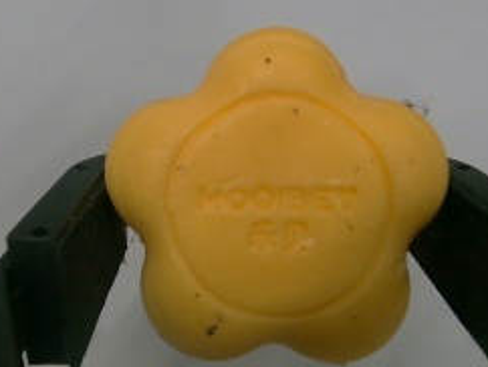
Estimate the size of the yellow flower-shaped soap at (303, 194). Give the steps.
Physical span ~ 5.6 cm
Edges: (108, 189), (441, 199)
Span in pixels = sqrt((441 - 108)**2 + (199 - 189)**2) = 333 px
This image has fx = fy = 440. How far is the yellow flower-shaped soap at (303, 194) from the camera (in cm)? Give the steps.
Distance = focal length * physical span / span in pixels = 440 * 5.6 / 333 = 7.4 cm
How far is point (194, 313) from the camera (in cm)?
7.0
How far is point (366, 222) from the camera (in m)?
0.069
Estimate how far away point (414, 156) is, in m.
0.071
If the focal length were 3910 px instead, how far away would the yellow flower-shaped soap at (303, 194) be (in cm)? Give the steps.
Distance = focal length * physical span / span in pixels = 3910 * 5.6 / 333 = 65.8 cm
